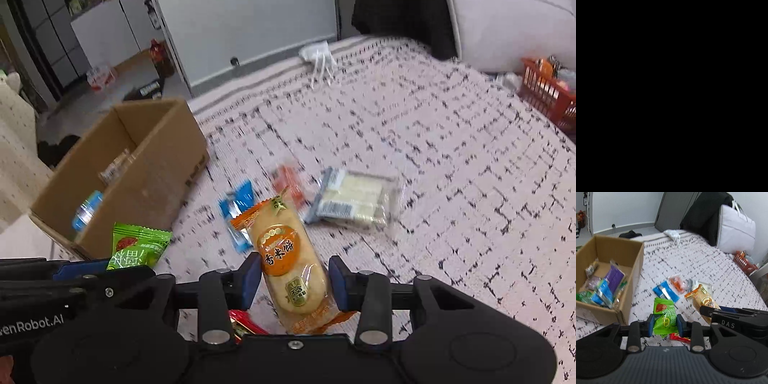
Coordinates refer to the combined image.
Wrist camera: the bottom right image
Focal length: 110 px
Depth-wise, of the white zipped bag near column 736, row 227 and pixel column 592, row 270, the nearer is pixel column 592, row 270.
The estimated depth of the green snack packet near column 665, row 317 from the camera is 13.8 centimeters.
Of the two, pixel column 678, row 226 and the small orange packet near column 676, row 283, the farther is pixel column 678, row 226.
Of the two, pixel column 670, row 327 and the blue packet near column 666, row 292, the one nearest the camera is pixel column 670, row 327.
